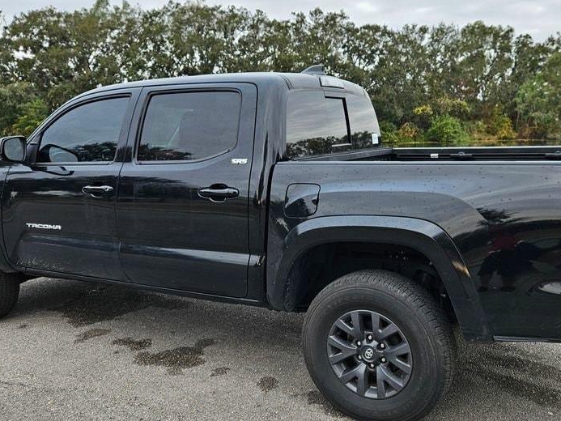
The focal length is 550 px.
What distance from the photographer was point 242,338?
13.3 feet

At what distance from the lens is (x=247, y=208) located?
10.2ft

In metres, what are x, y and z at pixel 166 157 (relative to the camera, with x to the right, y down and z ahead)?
(-0.72, -0.33, 3.52)

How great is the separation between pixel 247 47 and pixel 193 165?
130ft

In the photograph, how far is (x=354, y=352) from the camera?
111 inches

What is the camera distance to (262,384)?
3.29 meters

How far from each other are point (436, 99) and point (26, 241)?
42.7 metres

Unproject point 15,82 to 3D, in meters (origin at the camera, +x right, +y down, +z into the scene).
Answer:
(-21.78, -10.57, 46.68)

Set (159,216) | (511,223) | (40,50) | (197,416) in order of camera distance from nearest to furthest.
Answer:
1. (511,223)
2. (197,416)
3. (159,216)
4. (40,50)

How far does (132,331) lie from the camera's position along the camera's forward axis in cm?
422

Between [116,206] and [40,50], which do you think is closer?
[116,206]

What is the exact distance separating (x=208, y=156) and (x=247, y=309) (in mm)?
1801

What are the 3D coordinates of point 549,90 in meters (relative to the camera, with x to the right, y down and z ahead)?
(24.52, -10.97, 49.20)

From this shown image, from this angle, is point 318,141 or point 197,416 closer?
point 197,416

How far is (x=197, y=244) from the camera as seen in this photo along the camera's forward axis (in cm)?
335

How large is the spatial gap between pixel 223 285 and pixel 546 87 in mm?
53822

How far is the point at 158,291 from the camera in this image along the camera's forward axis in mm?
3676

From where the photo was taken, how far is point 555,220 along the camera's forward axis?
2.32 metres

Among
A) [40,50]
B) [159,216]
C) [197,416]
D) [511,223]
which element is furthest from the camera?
[40,50]

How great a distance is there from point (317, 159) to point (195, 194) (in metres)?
0.76

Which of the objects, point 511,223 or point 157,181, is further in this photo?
point 157,181

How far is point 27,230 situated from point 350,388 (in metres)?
2.67

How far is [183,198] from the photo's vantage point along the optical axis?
11.0 feet
